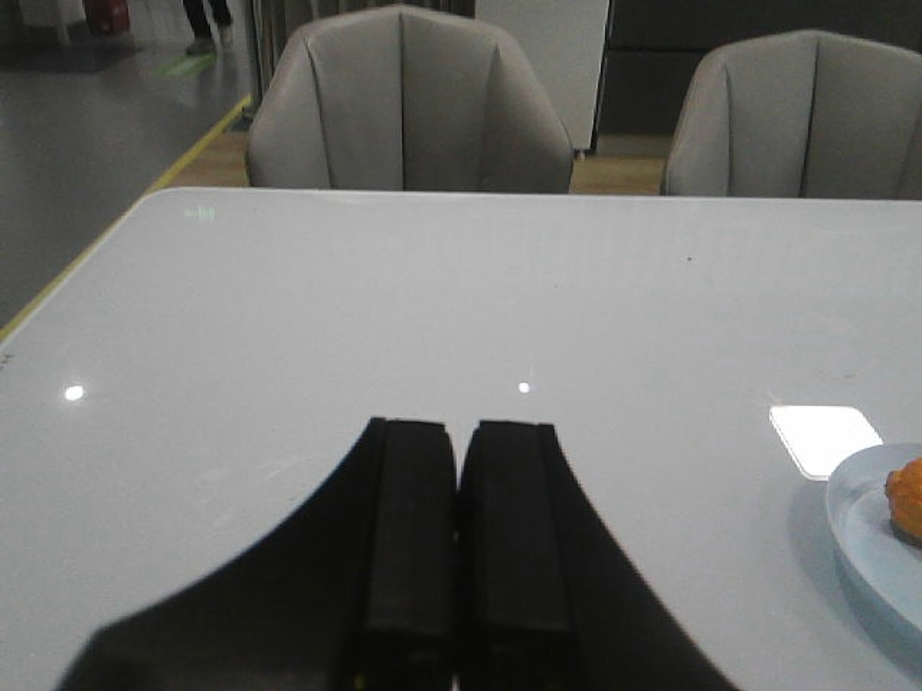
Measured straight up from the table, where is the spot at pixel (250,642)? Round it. 10 inches
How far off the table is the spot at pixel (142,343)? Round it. 0 inches
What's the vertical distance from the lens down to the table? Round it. 13 inches
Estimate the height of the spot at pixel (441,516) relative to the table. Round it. 10 inches
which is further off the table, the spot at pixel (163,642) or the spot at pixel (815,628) the spot at pixel (163,642)
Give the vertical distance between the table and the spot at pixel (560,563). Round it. 10 inches
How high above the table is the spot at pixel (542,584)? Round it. 10 inches
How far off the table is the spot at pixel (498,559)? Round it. 10 inches
